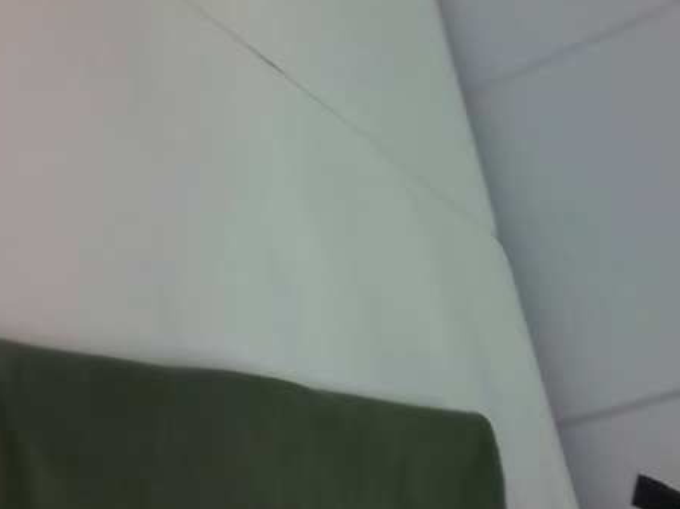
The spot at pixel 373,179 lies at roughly 67.6 centimeters from the camera.
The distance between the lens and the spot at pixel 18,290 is 31.6 centimeters.
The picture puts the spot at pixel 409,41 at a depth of 91.0 centimeters.
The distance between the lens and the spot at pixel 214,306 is 42.1 centimeters.
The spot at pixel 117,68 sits 42.0 centimeters from the camera.
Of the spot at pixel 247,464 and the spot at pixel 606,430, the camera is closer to the spot at pixel 247,464.
